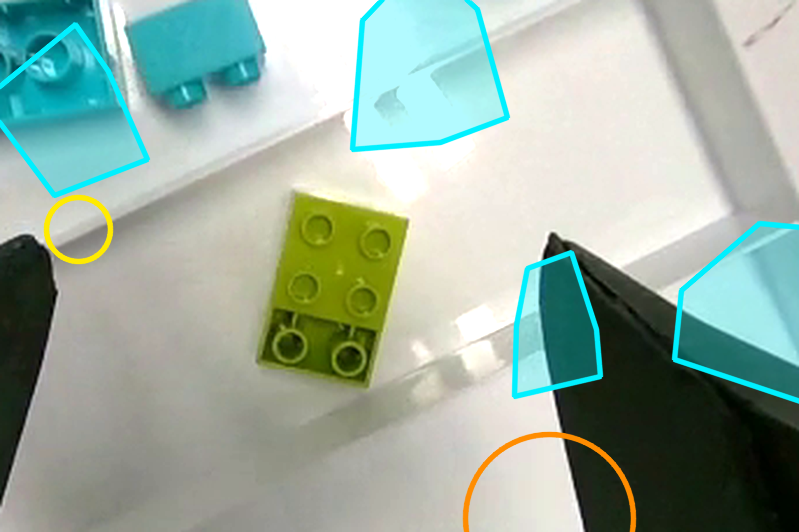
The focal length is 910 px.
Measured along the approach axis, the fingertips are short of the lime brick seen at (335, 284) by 5 centimeters.
